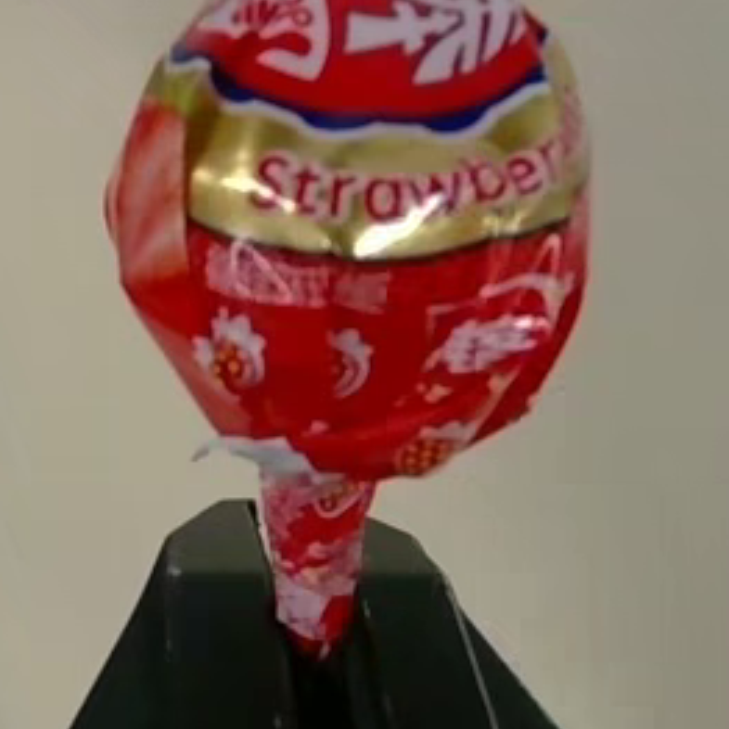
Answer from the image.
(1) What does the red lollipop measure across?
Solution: approximately 31 mm
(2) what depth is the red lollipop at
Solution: approximately 61 mm
